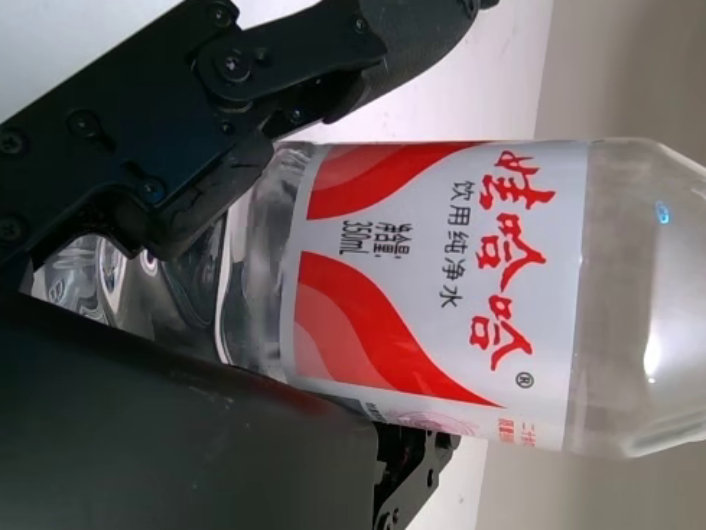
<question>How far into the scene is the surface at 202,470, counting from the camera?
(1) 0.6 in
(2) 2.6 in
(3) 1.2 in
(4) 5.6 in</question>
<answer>2</answer>
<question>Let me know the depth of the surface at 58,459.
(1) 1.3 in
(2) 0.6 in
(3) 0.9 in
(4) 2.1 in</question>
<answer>4</answer>
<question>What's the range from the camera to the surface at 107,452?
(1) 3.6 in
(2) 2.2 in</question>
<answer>2</answer>
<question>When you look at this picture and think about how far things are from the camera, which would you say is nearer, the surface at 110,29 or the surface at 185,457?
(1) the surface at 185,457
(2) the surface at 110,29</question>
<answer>1</answer>
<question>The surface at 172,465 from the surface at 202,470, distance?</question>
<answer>0.2 in</answer>
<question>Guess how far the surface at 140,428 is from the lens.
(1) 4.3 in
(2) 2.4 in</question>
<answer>2</answer>
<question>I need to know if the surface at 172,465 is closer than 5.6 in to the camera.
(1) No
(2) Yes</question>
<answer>2</answer>
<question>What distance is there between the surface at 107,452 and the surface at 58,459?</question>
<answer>0.2 in</answer>
